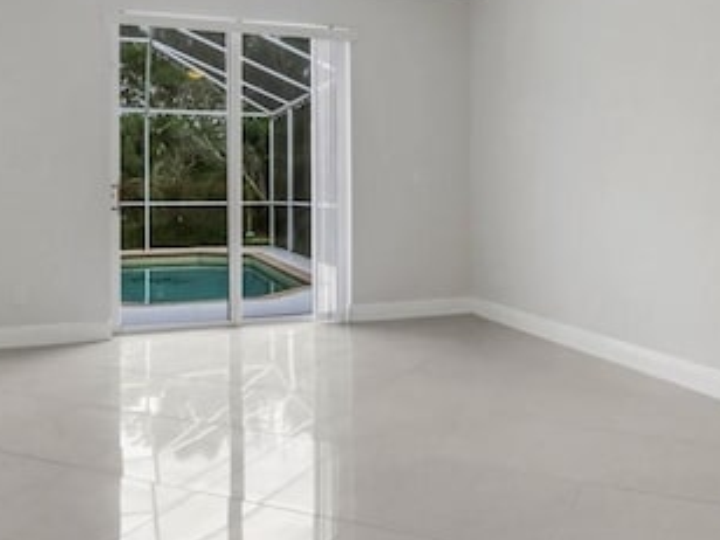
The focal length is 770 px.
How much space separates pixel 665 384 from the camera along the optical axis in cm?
384

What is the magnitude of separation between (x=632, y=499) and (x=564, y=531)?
35 cm

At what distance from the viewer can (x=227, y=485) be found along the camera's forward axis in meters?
2.82

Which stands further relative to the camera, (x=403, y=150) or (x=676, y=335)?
(x=403, y=150)

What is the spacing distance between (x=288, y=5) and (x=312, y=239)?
1.85 metres

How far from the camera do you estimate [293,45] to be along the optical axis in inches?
247

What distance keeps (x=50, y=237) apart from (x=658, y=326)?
401 centimetres

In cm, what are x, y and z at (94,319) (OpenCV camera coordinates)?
(-176, 31, 570)

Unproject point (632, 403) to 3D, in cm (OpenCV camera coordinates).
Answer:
(129, 63, 355)

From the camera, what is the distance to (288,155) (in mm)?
6898

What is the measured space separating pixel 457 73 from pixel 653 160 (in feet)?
8.40

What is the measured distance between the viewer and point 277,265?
26.5 ft

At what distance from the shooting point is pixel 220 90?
7154mm

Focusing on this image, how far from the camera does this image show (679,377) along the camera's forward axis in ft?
12.5

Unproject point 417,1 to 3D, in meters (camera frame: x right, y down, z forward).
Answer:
(0.46, -2.16, 6.03)

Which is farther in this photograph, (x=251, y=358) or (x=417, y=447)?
(x=251, y=358)

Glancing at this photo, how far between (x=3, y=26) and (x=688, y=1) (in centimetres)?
437

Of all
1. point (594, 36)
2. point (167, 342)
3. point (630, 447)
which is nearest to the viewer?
point (630, 447)

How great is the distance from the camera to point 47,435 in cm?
351

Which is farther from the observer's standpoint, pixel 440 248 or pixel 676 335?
pixel 440 248

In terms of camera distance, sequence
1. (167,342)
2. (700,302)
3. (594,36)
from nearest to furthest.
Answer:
(700,302), (594,36), (167,342)

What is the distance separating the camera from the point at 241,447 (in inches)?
127

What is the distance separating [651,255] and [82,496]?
2853mm
